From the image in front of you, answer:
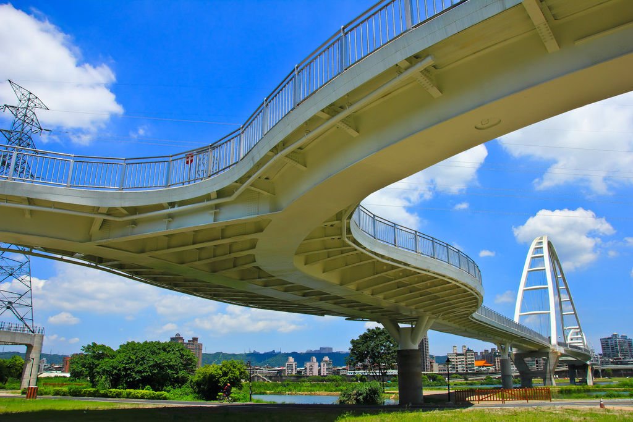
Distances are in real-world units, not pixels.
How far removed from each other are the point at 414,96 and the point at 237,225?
9074 millimetres

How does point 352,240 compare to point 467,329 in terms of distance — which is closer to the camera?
point 352,240

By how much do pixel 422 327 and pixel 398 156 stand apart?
99.1 ft

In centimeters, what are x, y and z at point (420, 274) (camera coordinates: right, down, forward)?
(562, 340, 2464)

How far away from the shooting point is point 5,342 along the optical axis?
143 feet

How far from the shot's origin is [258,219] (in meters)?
14.6

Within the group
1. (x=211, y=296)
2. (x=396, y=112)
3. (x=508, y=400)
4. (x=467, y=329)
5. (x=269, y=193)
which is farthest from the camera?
(x=467, y=329)

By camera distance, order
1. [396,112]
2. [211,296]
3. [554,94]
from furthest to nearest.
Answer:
[211,296] → [396,112] → [554,94]

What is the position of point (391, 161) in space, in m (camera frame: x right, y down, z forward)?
(1.77, -1.17, 10.77)

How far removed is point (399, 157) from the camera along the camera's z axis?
1055cm

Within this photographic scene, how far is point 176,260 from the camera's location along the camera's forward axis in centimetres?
1969

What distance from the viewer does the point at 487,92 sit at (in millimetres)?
8508

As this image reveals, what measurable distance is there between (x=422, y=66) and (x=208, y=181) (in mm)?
8435

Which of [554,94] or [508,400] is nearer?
[554,94]

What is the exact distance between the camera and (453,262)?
84.2 ft

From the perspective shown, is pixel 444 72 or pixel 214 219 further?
pixel 214 219

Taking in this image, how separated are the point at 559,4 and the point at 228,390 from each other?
3640 cm

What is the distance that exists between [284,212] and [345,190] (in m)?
2.44

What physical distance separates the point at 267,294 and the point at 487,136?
19041 mm

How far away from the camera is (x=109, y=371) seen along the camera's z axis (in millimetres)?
44125

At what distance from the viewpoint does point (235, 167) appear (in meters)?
13.8

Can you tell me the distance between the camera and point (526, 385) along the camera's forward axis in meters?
76.4

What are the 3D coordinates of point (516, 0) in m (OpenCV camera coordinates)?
(3.14, -3.30, 7.16)
